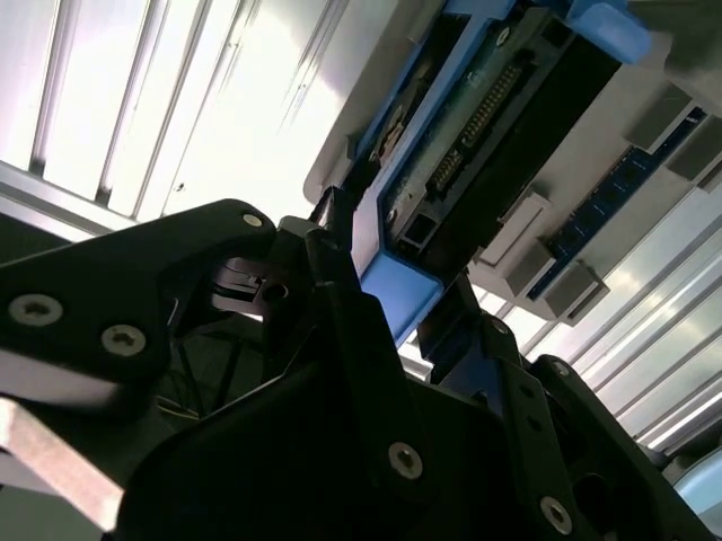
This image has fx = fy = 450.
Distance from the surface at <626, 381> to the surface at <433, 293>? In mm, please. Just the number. 331
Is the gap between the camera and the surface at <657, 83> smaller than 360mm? Yes.
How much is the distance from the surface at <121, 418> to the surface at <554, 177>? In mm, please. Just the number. 266
